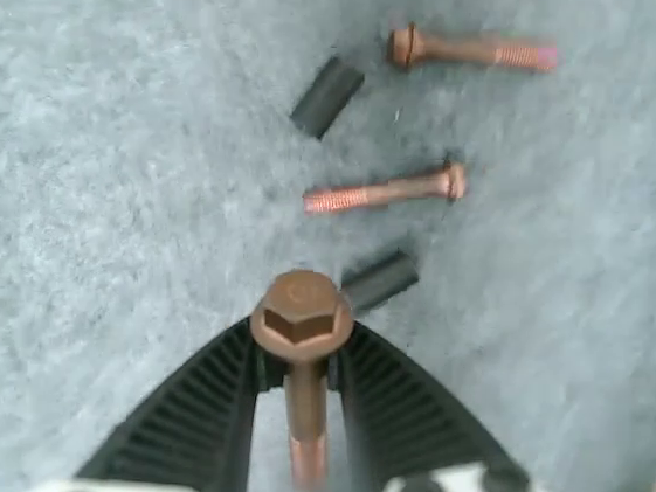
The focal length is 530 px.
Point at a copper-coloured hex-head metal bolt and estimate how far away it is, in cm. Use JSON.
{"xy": [411, 47], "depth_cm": 22.2}
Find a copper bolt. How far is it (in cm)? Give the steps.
Position in the image: (447, 182)
Edge pixels: (304, 196), (466, 179)
Span in the image = √((466 − 304)² + (196 − 179)²) = 163 px
Physical span ≈ 7.2 cm
Distance from the camera = focal length × physical span ÷ span in the image = 530 × 7.2 ÷ 163 = 23.4 cm
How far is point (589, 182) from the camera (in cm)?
24.7
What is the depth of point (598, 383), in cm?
26.1
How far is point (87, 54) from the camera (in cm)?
23.7
